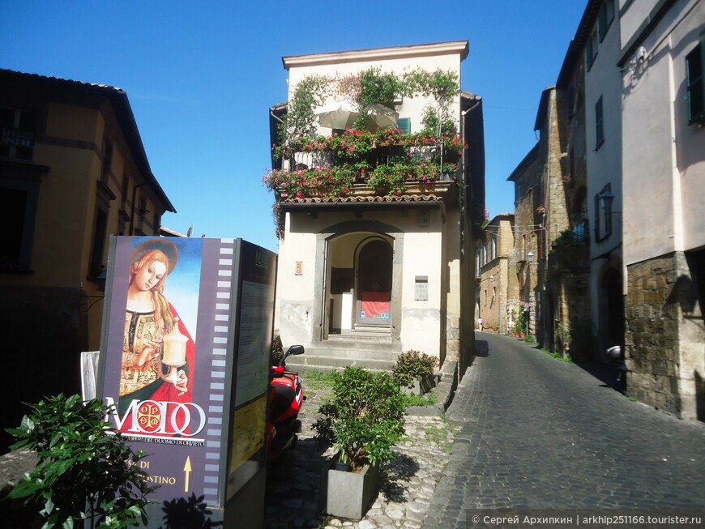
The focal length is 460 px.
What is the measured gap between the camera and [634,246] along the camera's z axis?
8898mm

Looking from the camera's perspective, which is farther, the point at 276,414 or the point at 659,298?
the point at 659,298

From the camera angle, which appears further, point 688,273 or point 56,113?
point 56,113

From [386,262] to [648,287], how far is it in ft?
21.3

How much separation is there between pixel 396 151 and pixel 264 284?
9.17 metres

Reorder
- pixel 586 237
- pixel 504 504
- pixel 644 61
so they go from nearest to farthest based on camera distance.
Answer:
1. pixel 504 504
2. pixel 644 61
3. pixel 586 237

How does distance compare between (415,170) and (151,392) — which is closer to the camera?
(151,392)

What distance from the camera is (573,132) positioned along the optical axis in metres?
18.6

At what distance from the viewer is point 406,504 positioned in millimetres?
4219

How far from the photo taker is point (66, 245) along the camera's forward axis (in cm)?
1128

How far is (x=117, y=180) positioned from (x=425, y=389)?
11.6 meters

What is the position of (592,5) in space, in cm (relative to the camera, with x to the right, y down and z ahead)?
(806, -870, 1531)

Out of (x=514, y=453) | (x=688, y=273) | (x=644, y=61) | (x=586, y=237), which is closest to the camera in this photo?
(x=514, y=453)

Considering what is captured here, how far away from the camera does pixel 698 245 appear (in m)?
7.07

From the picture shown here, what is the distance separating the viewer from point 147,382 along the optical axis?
288cm

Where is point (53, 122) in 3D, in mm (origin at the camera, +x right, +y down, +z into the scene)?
(-7598, -3608, 11617)

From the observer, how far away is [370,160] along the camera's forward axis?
11969mm

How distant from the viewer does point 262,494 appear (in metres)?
3.44

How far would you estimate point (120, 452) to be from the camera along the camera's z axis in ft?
7.98

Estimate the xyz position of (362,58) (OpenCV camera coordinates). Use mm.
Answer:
(285, -5783, 12828)

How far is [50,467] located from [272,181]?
1022 centimetres

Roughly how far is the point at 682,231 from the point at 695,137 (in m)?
1.49

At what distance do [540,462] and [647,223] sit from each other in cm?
542
